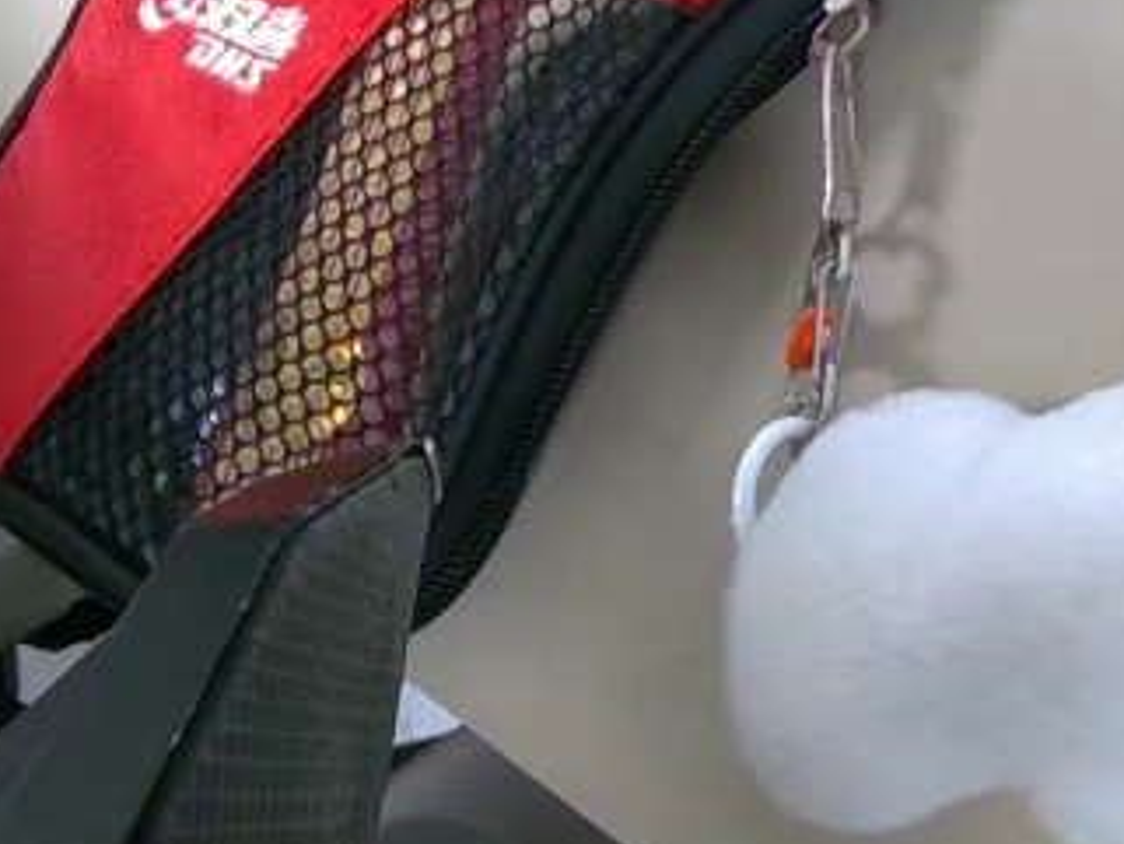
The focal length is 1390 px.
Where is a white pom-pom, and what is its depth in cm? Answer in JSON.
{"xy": [1087, 607], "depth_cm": 15.9}
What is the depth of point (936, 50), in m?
0.20
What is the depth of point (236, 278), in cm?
20.3
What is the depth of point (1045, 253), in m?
0.19
